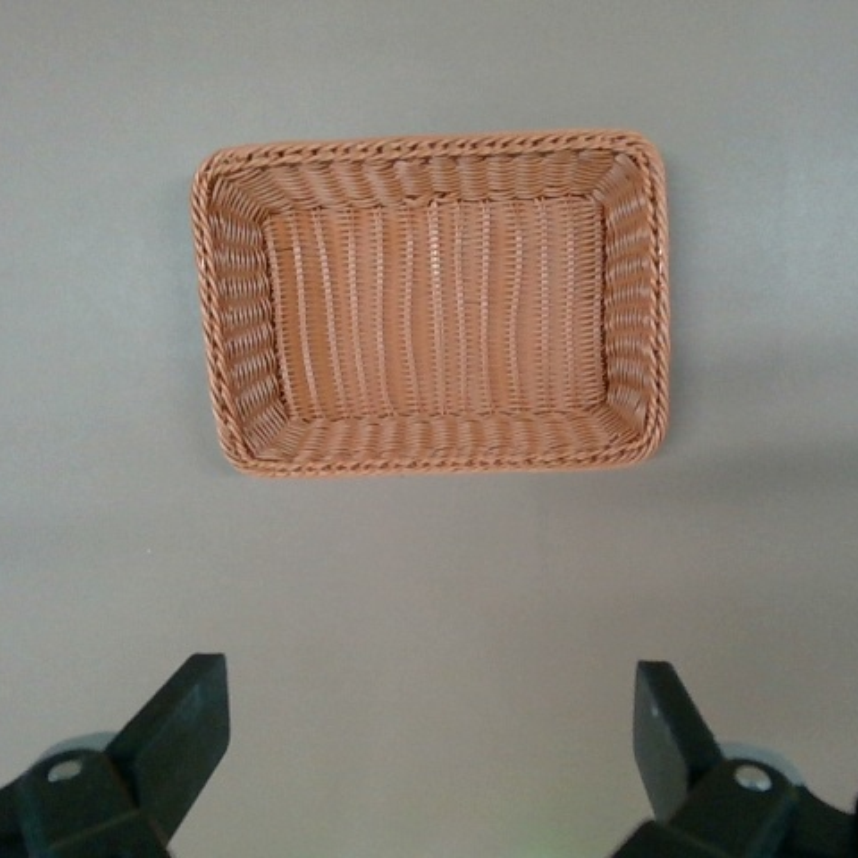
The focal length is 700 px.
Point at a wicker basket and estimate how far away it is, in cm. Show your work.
Position in the image: (424, 302)
Edge pixels: (203, 314), (667, 296)
Size in pixels = sqrt((667 - 203)^2 + (314 - 296)^2) = 464 px
Physical size ≈ 34.4 cm
Depth = focal length * physical size / size in pixels = 700 * 34.4 / 464 = 51.9 cm
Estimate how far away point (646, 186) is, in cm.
49.5
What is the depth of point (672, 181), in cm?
55.1
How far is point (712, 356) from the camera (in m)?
0.577
